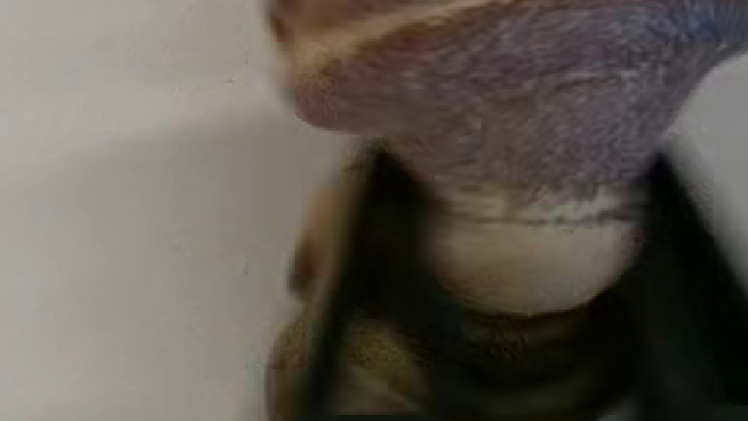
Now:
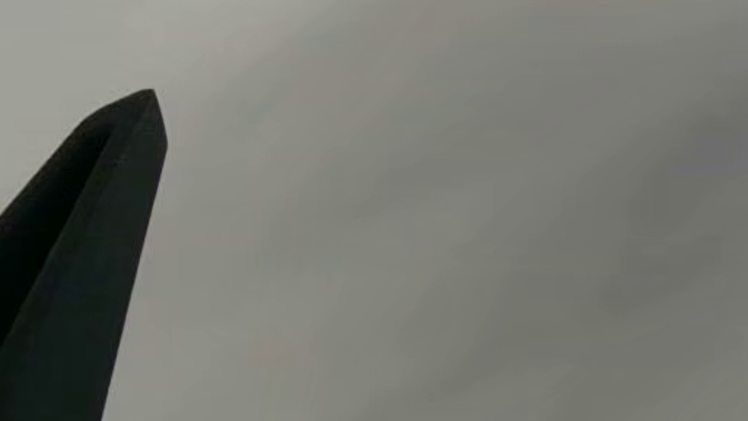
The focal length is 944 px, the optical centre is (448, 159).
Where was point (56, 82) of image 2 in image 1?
out of view
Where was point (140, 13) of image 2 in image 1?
out of view
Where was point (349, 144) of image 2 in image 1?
out of view
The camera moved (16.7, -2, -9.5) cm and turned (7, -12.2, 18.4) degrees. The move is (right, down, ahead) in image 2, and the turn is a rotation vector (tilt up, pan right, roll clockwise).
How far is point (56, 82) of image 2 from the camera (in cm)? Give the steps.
Match in image 1: out of view, so can't triangulate
Depth: about 20.5 cm
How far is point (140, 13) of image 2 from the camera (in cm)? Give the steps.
Match in image 1: out of view, so can't triangulate
Depth: about 19.6 cm
